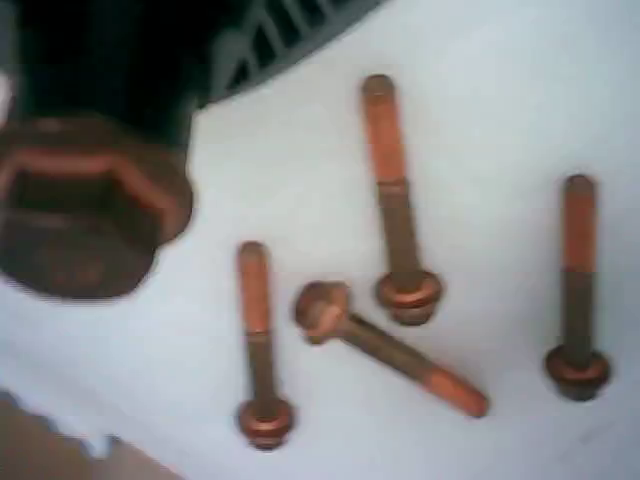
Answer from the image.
please estimate depth for the surface at 401,420
Answer:
~292 millimeters
